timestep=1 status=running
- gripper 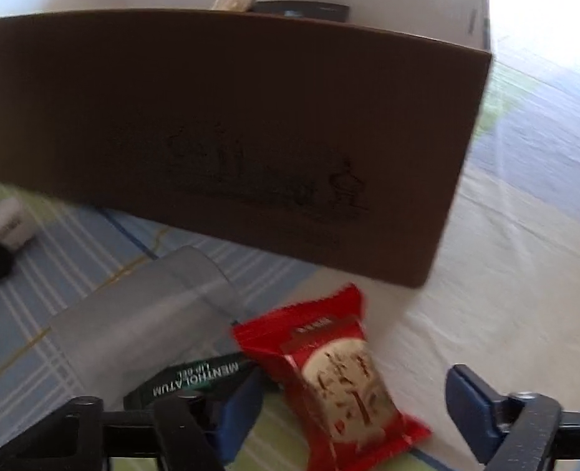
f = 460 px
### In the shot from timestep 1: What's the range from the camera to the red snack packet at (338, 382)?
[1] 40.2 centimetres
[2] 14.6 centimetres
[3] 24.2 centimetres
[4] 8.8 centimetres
2

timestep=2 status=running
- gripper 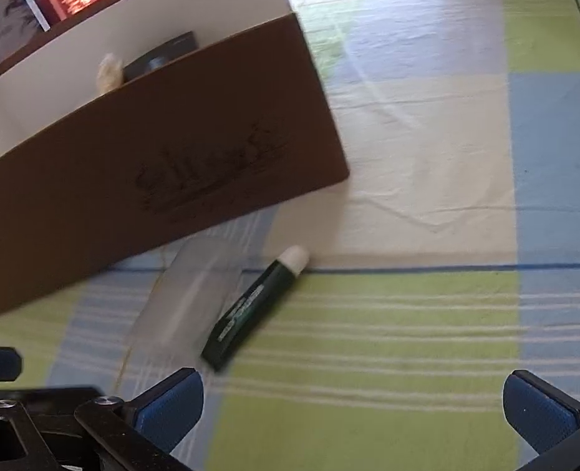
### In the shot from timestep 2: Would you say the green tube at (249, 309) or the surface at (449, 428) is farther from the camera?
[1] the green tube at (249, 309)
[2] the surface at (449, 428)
1

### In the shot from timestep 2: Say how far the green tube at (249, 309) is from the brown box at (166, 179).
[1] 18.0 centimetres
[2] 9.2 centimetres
2

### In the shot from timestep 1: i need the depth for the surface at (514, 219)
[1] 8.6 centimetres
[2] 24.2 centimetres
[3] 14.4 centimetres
2

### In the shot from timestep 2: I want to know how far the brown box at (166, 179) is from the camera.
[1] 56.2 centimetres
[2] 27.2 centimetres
2

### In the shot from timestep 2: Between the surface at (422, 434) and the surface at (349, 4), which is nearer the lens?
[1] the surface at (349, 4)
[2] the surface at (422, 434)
2

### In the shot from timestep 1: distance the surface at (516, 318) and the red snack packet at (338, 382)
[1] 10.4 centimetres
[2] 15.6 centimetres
1

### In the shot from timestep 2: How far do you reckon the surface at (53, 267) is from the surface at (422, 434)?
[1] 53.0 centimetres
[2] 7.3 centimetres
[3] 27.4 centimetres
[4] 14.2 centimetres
3

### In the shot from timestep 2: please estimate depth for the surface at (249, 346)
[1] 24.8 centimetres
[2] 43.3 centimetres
1

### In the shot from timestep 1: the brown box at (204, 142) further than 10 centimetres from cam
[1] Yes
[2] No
1

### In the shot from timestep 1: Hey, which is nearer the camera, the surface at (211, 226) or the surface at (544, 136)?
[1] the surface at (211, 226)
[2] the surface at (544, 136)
1

